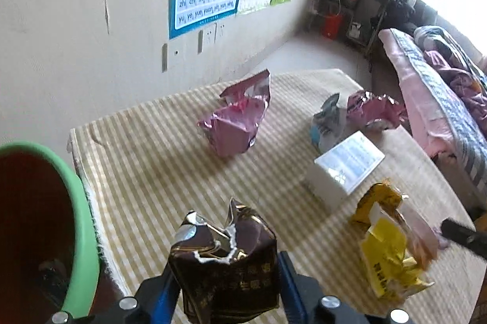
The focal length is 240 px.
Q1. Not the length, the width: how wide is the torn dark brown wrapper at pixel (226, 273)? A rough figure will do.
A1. Approximately 5 centimetres.

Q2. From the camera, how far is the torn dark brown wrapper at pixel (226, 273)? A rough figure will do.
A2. Close to 10 centimetres.

